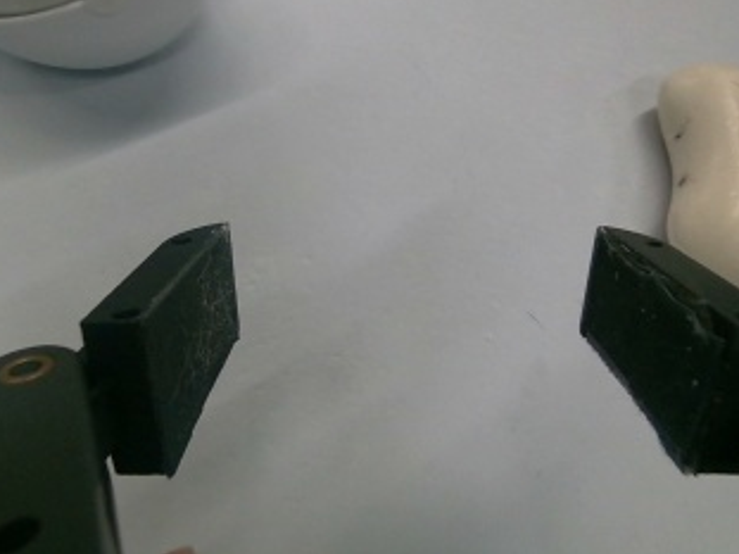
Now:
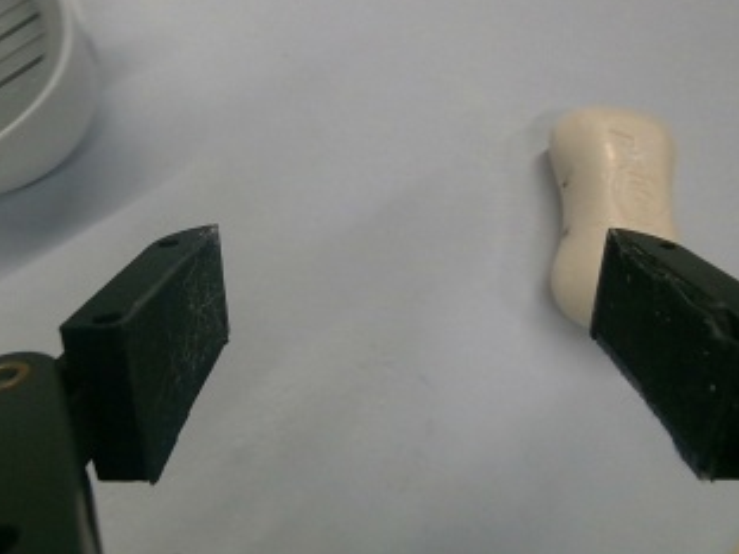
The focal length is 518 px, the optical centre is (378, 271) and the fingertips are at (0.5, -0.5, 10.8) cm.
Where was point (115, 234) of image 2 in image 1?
[205, 134]
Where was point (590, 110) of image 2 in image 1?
[707, 64]
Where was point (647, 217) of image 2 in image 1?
out of view
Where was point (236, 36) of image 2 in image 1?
out of view
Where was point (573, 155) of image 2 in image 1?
[692, 106]
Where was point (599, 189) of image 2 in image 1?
[725, 137]
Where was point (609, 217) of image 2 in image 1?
out of view
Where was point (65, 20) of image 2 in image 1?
out of view
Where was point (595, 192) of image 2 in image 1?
[717, 141]
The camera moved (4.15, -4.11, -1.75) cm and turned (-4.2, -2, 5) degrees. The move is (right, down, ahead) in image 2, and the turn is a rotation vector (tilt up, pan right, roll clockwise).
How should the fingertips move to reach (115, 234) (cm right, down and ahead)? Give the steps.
In image 1: (205, 134)
Lens distortion: small
With the camera's turn undone = (205, 134) rotated by (4.2, 2, -5) degrees = (208, 110)
Parallax in y = 110 - 234 = -124 px
Pixels from centre = 110 - 271 = -161 px
Depth = (focal length * move down - pixels from centre * move ahead) / parallax = (518 * (-4.11) - (-161) * (-1.75)) / (-124) = (-2128.98 - 281.75) / (-124) = -2410.73 / (-124) = 19.4 cm
Right of the camera = (x - centre x) * depth / focal length = (115 - 378) * 19.4 / 518 = -9.8 cm
Down from the camera = (y - centre y) * depth / focal length = (234 - 271) * 19.4 / 518 = -1.4 cm
From the fingertips = (right, down, depth) - fingertips = (-9.8, -1.4, 19.4) - (0.5, -0.5, 10.8) = (-10.3, -0.9, 8.6) cm
Between the fingers? no
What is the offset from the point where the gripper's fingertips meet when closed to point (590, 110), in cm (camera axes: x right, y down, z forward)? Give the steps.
In image 1: (707, 64)
Lens distortion: small
With the camera's turn undone = (707, 64) rotated by (4.2, 2, -5) degrees = (723, -18)
Parallax in x = 723 - 590 = 133 px
Pixels from centre = 723 - 378 = 345 px
Depth = (focal length * move right - pixels from centre * move ahead) / parallax = (518 * 4.15 - 345 * (-1.75)) / 133 = (2149.7 - (-603.75)) / 133 = 2753.45 / 133 = 20.7 cm
Right of the camera = (x - centre x) * depth / focal length = (590 - 378) * 20.7 / 518 = 8.5 cm
Down from the camera = (y - centre y) * depth / focal length = (110 - 271) * 20.7 / 518 = -6.4 cm
From the fingertips = (right, down, depth) - fingertips = (8.5, -6.4, 20.7) - (0.5, -0.5, 10.8) = (8.0, -5.9, 9.9) cm
Between the fingers? no
